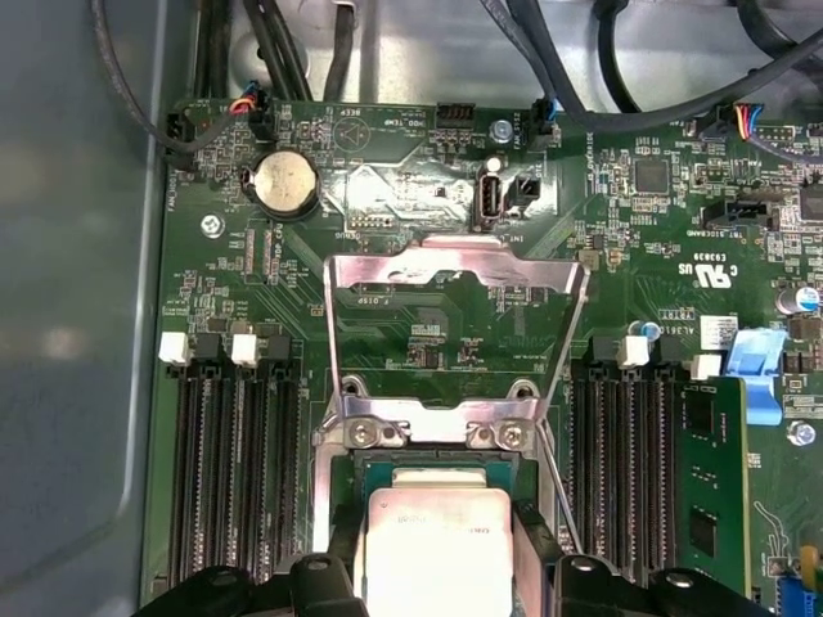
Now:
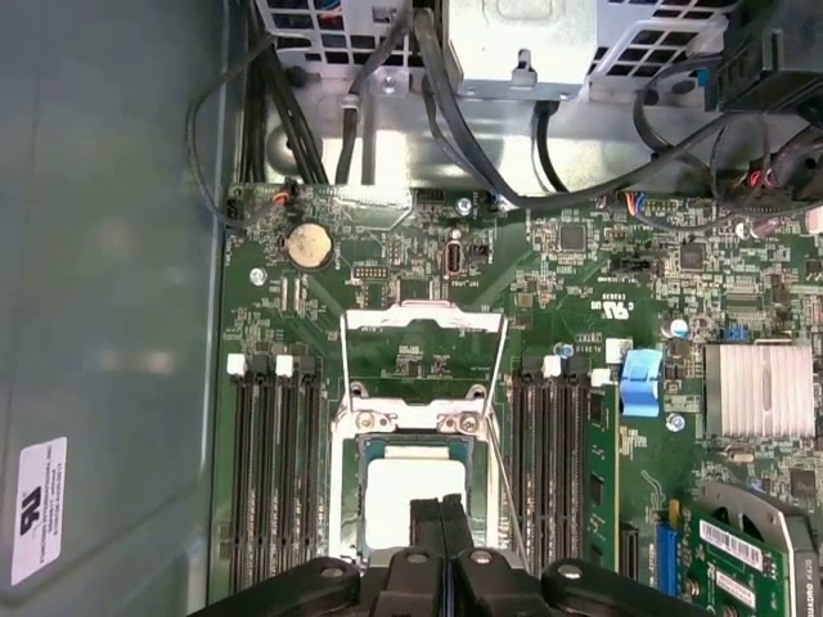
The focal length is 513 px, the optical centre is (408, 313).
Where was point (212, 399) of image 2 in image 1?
[145, 402]
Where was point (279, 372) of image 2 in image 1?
[237, 358]
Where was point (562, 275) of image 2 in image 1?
[638, 227]
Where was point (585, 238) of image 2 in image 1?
[669, 177]
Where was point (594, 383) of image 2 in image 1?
[697, 376]
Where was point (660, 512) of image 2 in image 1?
[781, 561]
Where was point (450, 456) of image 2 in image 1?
[487, 482]
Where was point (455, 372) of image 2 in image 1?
[491, 361]
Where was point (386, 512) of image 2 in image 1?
[394, 564]
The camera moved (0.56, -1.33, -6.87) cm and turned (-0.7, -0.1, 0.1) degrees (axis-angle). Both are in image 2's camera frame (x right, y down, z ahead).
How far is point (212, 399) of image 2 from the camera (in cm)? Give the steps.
Match in image 1: (145, 402)
Lens distortion: small
Corrected for the turn = (145, 402) rotated by (0.7, 0.1, -0.1) degrees = (147, 396)
Disparity in x = 147 − 212 = -65 px
Pixels from centre = 147 − 408 = -261 px
Depth = (focal length × move right − pixels from centre × move ahead) / disparity = (513 × 0.56 − (-261) × (-6.87)) / (-65) = (287.28 − 1793.07) / (-65) = -1505.79 / (-65) = 23.2 cm
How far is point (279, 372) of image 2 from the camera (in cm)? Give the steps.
Match in image 1: (237, 358)
Lens distortion: small
Corrected for the turn = (237, 358) rotated by (0.7, 0.1, -0.1) degrees = (238, 352)
Disparity in x = 238 − 279 = -41 px
Pixels from centre = 238 − 408 = -170 px
Depth = (focal length × move right − pixels from centre × move ahead) / disparity = (513 × 0.56 − (-170) × (-6.87)) / (-41) = (287.28 − 1167.9) / (-41) = -880.62 / (-41) = 21.5 cm
